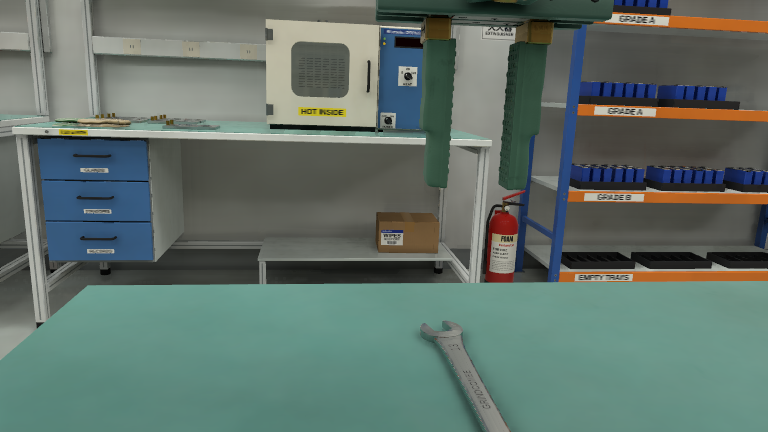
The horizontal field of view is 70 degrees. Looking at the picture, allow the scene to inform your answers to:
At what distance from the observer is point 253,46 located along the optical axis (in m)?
2.69

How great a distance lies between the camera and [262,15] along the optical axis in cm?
273.5

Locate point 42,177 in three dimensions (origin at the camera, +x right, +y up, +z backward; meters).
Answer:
(-1.287, 0.145, -2.072)

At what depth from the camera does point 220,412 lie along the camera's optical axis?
0.28 m

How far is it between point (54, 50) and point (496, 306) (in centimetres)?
291.5

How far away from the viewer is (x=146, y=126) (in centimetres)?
222.2

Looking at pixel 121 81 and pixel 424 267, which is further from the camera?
pixel 424 267

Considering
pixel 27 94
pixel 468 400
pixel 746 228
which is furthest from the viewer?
pixel 746 228

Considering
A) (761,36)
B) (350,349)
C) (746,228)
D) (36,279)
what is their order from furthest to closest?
(746,228) → (761,36) → (36,279) → (350,349)

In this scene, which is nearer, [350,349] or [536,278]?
[350,349]

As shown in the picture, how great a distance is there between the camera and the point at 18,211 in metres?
2.53

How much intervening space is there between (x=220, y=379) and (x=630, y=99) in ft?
8.70

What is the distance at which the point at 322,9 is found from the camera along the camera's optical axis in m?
2.76

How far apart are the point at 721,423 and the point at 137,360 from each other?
33.1 cm

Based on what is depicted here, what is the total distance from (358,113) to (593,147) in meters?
1.50

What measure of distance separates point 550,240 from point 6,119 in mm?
2760

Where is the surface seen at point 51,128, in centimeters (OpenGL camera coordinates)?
(-121.4, 32.0, -200.8)

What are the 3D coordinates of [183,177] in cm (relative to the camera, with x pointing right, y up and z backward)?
(-104.3, 20.0, -286.1)

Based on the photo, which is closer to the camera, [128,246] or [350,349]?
[350,349]

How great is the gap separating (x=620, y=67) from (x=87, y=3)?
2.72 metres

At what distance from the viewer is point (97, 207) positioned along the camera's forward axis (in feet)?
6.96

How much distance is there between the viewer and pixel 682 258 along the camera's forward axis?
294.7 centimetres

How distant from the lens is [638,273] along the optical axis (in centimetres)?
271.1
